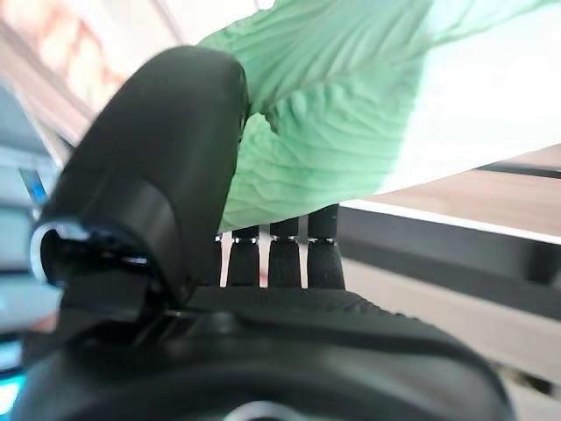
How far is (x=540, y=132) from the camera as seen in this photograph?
3.22 inches

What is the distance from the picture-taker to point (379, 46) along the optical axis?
0.08 m

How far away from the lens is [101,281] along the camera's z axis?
0.160 feet

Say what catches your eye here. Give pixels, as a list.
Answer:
- green leaf (351, 115)

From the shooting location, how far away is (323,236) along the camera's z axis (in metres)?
0.12

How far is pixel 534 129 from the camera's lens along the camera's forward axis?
82 millimetres

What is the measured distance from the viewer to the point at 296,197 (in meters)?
0.10

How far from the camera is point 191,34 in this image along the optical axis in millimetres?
293
